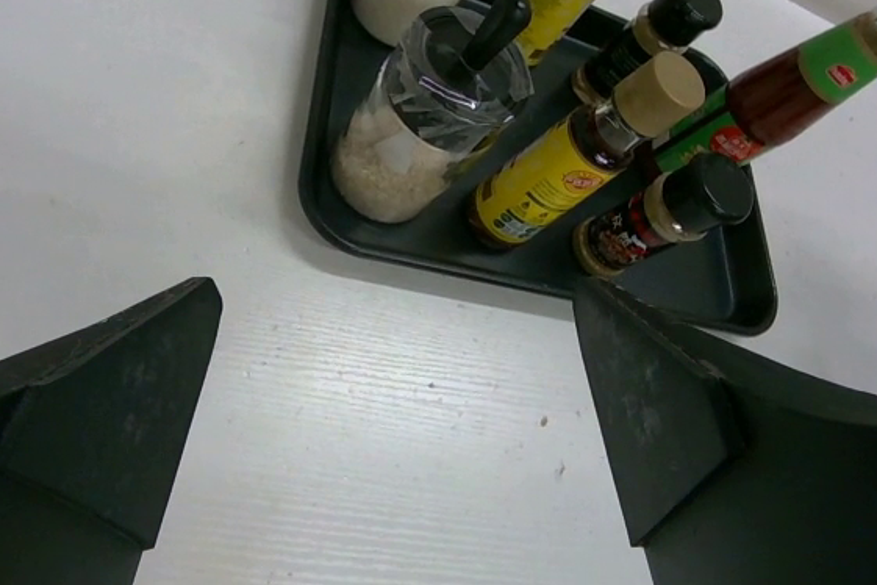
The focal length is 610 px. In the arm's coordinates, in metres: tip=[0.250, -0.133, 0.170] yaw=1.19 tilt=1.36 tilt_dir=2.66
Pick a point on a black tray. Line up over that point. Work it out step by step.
Black tray: pixel (712, 282)
Going straight down, the gripper lands at: (252, 400)
Gap right in the image ≈ 0.314 m
Gap up in the image ≈ 0.103 m
Image right, in the arm's axes = (cos(yaw), sin(yaw)) = (cos(1.19), sin(1.19)) = (0.372, 0.928)
Image up, in the arm's axes = (-sin(yaw), cos(yaw)) = (-0.928, 0.372)
Move = gap right × image right + gap up × image up = 0.314 × (0.372, 0.928) + 0.103 × (-0.928, 0.372) = (0.021, 0.330) m
Goal = tip + move = (0.250, -0.133) + (0.021, 0.330) = (0.271, 0.197) m
Distance to move = √(0.021² + 0.330²) = 0.331 m
Lined up before the move (within 0.02 m)? 0.331 ≥ 0.02, so no
